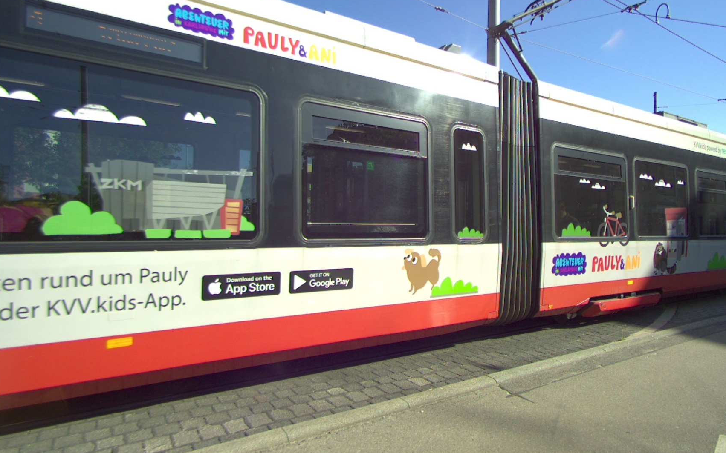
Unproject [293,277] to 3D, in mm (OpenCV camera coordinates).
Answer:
(-592, 413, 3562)

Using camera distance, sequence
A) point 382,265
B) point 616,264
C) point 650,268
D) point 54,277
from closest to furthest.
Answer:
point 54,277 → point 382,265 → point 616,264 → point 650,268

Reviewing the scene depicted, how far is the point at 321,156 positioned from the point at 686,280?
7.68 metres

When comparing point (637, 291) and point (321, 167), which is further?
point (637, 291)

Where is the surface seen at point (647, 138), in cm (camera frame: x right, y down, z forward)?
(467, -139, 684)

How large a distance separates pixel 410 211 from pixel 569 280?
2.64 m

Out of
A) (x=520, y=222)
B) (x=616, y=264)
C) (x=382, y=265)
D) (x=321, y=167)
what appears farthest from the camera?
(x=616, y=264)

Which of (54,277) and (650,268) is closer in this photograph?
(54,277)

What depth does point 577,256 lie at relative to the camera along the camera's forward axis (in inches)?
228

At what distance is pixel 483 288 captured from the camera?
4.80 metres

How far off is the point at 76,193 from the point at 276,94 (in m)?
1.64

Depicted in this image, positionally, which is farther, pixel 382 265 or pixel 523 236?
pixel 523 236

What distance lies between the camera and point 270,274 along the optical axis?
136 inches

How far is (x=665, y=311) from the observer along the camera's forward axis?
699cm

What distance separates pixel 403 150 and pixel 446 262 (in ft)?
9.76

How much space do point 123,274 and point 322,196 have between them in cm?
162

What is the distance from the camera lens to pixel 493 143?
4.93 metres

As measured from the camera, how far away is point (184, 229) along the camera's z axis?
312 centimetres

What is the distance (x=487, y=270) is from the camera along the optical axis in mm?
4866

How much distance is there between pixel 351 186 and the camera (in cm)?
628

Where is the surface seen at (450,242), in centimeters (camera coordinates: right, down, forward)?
(95, 16, 454)

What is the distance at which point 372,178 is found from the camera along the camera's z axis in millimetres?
6828

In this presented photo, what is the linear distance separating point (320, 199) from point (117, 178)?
155 centimetres
